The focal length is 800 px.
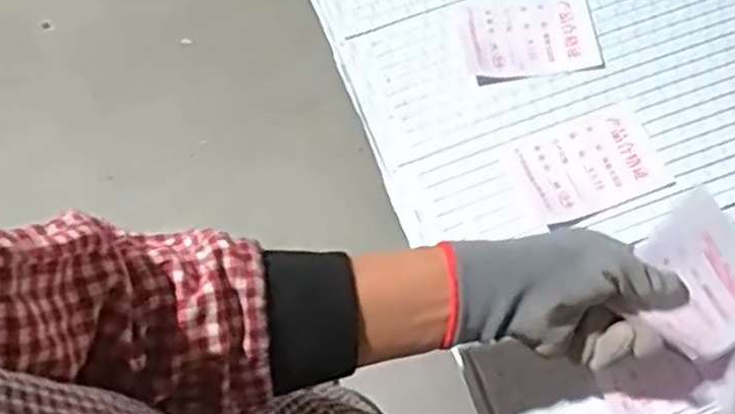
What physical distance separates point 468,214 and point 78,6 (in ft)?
4.980

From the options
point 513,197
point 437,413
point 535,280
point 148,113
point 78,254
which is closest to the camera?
point 78,254

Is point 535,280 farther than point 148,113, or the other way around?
point 148,113

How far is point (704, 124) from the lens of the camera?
0.568 meters

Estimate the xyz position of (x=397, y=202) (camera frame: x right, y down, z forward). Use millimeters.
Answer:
(23, -3, 584)

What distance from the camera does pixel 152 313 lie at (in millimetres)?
377

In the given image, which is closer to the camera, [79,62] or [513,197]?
[513,197]

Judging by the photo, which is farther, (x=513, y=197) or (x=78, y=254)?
(x=513, y=197)

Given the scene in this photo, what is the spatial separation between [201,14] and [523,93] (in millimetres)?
1380

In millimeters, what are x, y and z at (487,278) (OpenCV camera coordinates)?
(64, 38, 419)

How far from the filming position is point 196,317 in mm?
378

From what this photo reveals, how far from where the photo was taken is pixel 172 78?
1794 millimetres

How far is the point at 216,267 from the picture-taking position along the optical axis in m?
0.393

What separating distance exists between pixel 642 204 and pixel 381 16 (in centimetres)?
25.5

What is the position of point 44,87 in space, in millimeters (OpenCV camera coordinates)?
(-677, -253, 1805)

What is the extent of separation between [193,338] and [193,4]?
5.200ft

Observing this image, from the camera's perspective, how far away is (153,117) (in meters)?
1.766

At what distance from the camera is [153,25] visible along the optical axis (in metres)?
1.834

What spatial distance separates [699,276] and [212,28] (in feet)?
5.067

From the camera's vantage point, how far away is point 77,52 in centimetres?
181.3

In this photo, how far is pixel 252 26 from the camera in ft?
6.060

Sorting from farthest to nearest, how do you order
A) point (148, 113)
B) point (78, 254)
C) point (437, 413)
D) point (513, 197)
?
point (148, 113), point (437, 413), point (513, 197), point (78, 254)

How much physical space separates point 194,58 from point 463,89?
4.280ft
